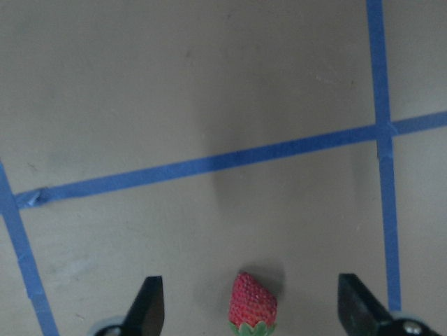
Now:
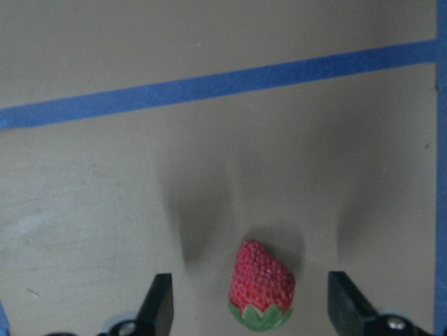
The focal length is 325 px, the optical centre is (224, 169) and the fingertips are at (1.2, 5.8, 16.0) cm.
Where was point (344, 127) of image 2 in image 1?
[310, 188]
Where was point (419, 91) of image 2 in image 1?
[365, 160]
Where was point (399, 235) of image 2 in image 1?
[357, 264]
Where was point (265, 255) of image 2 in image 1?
[254, 285]
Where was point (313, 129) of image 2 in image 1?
[287, 191]
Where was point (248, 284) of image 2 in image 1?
[242, 307]
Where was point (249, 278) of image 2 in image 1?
[243, 302]
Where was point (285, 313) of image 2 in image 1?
[270, 327]
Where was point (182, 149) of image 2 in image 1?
[191, 208]
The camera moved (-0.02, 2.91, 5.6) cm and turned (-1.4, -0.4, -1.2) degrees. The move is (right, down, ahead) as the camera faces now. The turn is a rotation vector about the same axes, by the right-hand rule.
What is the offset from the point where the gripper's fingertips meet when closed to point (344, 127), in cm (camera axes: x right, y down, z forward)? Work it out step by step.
Match in image 1: (310, 188)
Lens distortion: small
With the camera's turn undone = (310, 188) rotated by (1.4, 0.4, 1.2) degrees = (312, 182)
Parallax in y = 182 − 127 = 55 px
Pixels from centre = 182 − 169 = 13 px
Depth = (focal length × move down − pixels from centre × move ahead) / parallax = (325 × 2.91 − 13 × 5.6) / 55 = (945.75 − 72.8) / 55 = 872.95 / 55 = 15.9 cm
Right of the camera = (x − centre x) × depth / focal length = (344 − 224) × 15.9 / 325 = 5.9 cm
Down from the camera = (y − centre y) × depth / focal length = (127 − 169) × 15.9 / 325 = -2.1 cm
From the fingertips = (right, down, depth) − fingertips = (5.9, -2.1, 15.9) − (1.2, 5.8, 16.0) = (4.7, -7.9, -0.1) cm
Would the fingertips close on that exact spot? no
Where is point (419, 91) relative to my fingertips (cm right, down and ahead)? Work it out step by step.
Match in image 1: (365, 160)
Lens distortion: small
With the camera's turn undone = (365, 160) rotated by (1.4, 0.4, 1.2) degrees = (368, 155)
Parallax in y = 155 − 91 = 64 px
Pixels from centre = 155 − 169 = -14 px
Depth = (focal length × move down − pixels from centre × move ahead) / parallax = (325 × 2.91 − (-14) × 5.6) / 64 = (945.75 − (-78.4)) / 64 = 1024.15 / 64 = 16.0 cm
Right of the camera = (x − centre x) × depth / focal length = (419 − 224) × 16.0 / 325 = 9.6 cm
Down from the camera = (y − centre y) × depth / focal length = (91 − 169) × 16.0 / 325 = -3.8 cm
From the fingertips = (right, down, depth) − fingertips = (9.6, -3.8, 16.0) − (1.2, 5.8, 16.0) = (8.4, -9.6, 0.0) cm
Would the fingertips close on that exact spot? no
